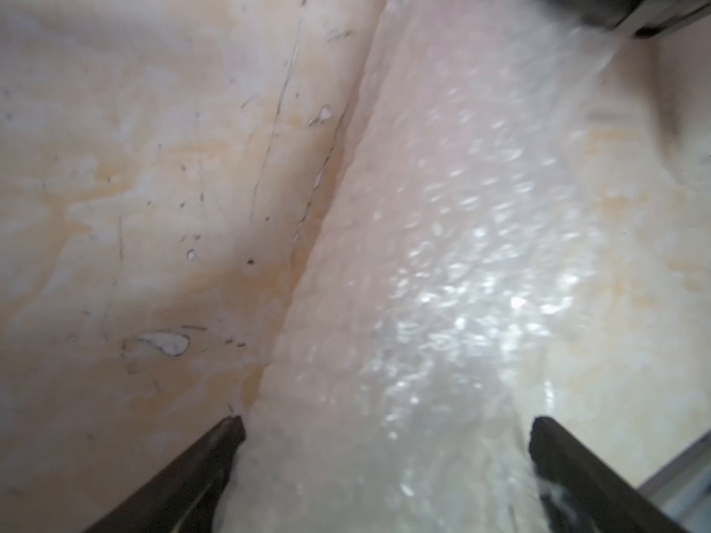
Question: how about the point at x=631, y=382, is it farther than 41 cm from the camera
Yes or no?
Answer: No

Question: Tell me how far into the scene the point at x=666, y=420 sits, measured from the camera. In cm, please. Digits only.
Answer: 20.1

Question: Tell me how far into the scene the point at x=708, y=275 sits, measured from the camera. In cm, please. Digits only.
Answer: 23.7

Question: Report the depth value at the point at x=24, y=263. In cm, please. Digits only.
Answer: 11.6

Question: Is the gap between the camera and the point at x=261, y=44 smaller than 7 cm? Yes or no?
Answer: No

